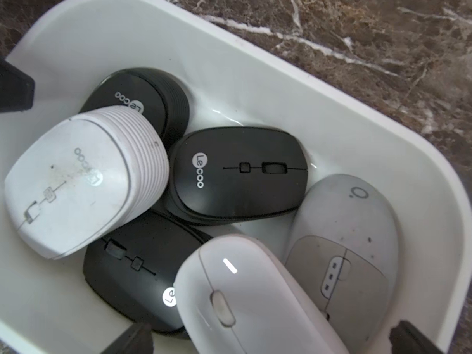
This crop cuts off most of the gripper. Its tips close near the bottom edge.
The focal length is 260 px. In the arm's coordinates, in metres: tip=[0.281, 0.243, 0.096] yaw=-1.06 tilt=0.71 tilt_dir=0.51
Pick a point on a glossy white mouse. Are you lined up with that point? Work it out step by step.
Glossy white mouse: pixel (251, 320)
Going straight down, the gripper lands at: (268, 325)
Offset right in the picture ≈ -0.008 m
Offset up in the picture ≈ 0.001 m
Picture right, in the arm's axes = (cos(yaw), sin(yaw)) = (cos(-1.06), sin(-1.06)) = (0.489, -0.872)
Picture up, in the arm's axes = (-sin(yaw), cos(yaw)) = (0.872, 0.489)
Move = offset right · picture right + offset up · picture up = -0.008 · (0.489, -0.872) + 0.001 · (0.872, 0.489) = (-0.003, 0.007) m
New position = tip + move = (0.281, 0.243) + (-0.003, 0.007) = (0.278, 0.250) m
Distance to move = √((-0.003)² + 0.007²) = 0.008 m
Lined up (within 0.02 m)? 0.008 < 0.02, so yes
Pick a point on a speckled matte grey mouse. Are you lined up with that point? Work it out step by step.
Speckled matte grey mouse: pixel (344, 238)
Going straight down, the gripper lands at: (268, 325)
Offset right in the picture ≈ 0.042 m
Offset up in the picture ≈ 0.037 m
Picture right, in the arm's axes = (cos(yaw), sin(yaw)) = (cos(-1.06), sin(-1.06)) = (0.489, -0.872)
Picture up, in the arm's axes = (-sin(yaw), cos(yaw)) = (0.872, 0.489)
Move = offset right · picture right + offset up · picture up = 0.042 · (0.489, -0.872) + 0.037 · (0.872, 0.489) = (0.053, -0.019) m
New position = tip + move = (0.281, 0.243) + (0.053, -0.019) = (0.334, 0.224) m
Distance to move = √(0.053² + (-0.019)²) = 0.056 m
Lined up (within 0.02 m)? 0.056 ≥ 0.02, so no
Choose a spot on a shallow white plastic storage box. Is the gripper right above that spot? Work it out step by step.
Shallow white plastic storage box: pixel (123, 25)
Going straight down, the gripper lands at: (268, 325)
Offset right in the picture ≈ -0.090 m
Offset up in the picture ≈ 0.156 m
Picture right, in the arm's axes = (cos(yaw), sin(yaw)) = (cos(-1.06), sin(-1.06)) = (0.489, -0.872)
Picture up, in the arm's axes = (-sin(yaw), cos(yaw)) = (0.872, 0.489)
Move = offset right · picture right + offset up · picture up = -0.090 · (0.489, -0.872) + 0.156 · (0.872, 0.489) = (0.092, 0.155) m
New position = tip + move = (0.281, 0.243) + (0.092, 0.155) = (0.373, 0.398) m
Distance to move = √(0.092² + 0.155²) = 0.180 m
Lined up (within 0.02 m)? 0.180 ≥ 0.02, so no
